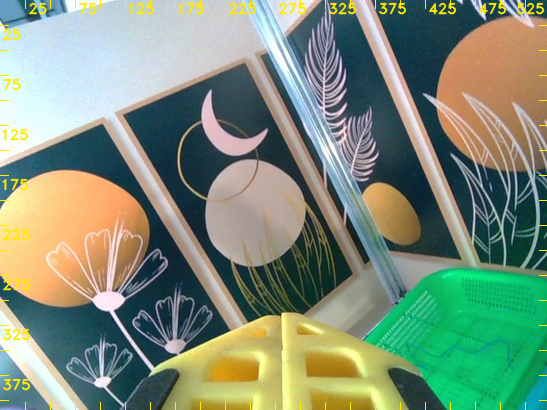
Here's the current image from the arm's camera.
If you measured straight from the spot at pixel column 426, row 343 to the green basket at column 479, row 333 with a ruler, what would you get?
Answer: 4.0 inches
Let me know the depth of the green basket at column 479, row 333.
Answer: 26.1 inches
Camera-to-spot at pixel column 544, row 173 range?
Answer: 19.7 inches
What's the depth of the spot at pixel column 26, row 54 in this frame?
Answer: 24.1 inches
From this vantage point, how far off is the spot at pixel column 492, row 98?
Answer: 19.9 inches
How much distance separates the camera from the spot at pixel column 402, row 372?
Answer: 2.4 inches
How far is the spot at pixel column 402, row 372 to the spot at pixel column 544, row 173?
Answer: 23.2 inches
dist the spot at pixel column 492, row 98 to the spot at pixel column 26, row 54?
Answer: 31.5 inches
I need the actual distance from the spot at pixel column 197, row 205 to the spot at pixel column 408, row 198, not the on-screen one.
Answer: 18.6 inches
